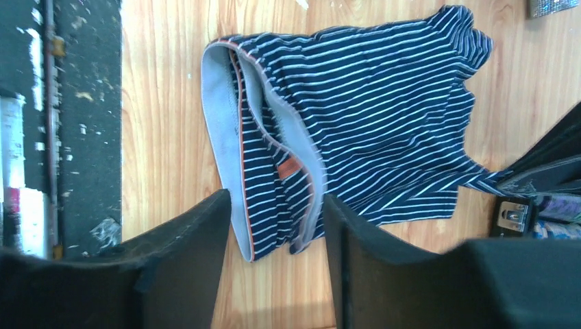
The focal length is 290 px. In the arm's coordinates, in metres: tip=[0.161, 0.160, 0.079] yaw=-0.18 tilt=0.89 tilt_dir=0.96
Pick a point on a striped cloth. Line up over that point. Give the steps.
Striped cloth: pixel (340, 104)
Spot straight below the gripper: (238, 181)
Error right in the image: about 0.078 m
Error up in the image: about 0.054 m
Image right, in the arm's axes = (cos(yaw), sin(yaw)) = (cos(-0.18), sin(-0.18)) = (0.984, -0.179)
Image up, in the arm's axes = (-sin(yaw), cos(yaw)) = (0.179, 0.984)
Move = error right * image right + error up * image up = 0.078 * (0.984, -0.179) + 0.054 * (0.179, 0.984) = (0.086, 0.039) m
Target = tip + move = (0.161, 0.160) + (0.086, 0.039) = (0.247, 0.199) m
Distance to move = sqrt(0.086^2 + 0.039^2) = 0.094 m
Lined up to begin with (within 0.02 m)? 0.094 >= 0.02, so no
